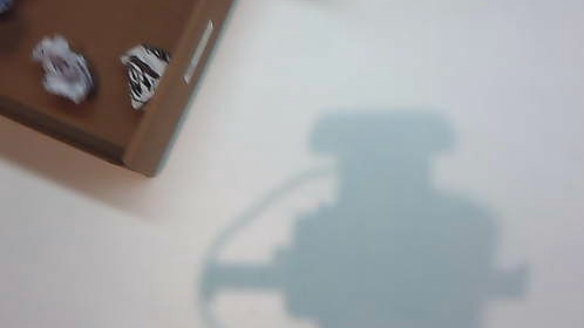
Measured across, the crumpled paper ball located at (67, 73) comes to 3.4 cm.
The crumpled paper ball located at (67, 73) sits 36.6 cm from the camera.
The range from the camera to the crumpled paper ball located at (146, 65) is 35.7 cm.
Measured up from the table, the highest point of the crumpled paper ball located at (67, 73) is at 2.6 cm.
